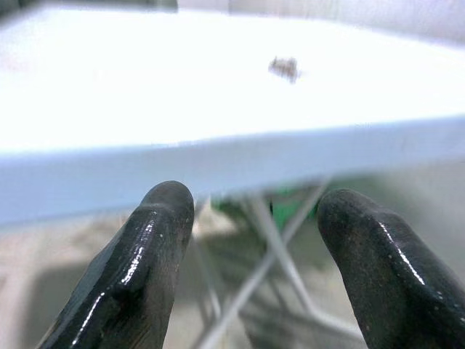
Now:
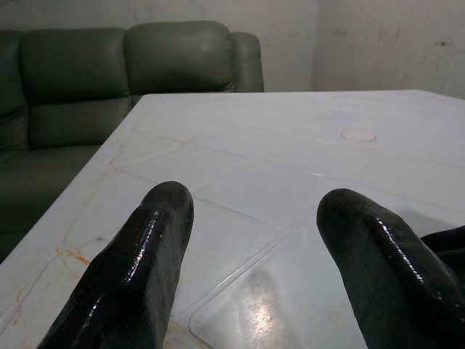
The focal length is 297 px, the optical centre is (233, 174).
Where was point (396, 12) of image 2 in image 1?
out of view
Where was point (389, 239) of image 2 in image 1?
on the gripper
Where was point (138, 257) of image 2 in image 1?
on the gripper
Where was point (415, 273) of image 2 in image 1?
on the gripper
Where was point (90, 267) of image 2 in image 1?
on the gripper
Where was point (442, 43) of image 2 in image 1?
out of view
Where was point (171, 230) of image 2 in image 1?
on the gripper
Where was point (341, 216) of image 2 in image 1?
on the gripper
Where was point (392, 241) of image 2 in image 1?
on the gripper
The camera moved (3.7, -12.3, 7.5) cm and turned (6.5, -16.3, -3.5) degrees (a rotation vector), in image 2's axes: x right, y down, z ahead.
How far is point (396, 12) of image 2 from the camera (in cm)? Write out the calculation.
Same point in image 1: out of view, so can't triangulate
Estimated depth: about 105.8 cm
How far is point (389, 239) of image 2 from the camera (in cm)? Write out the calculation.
Same point in image 1: it moves with the camera, so can't triangulate
Estimated depth: about 6.8 cm
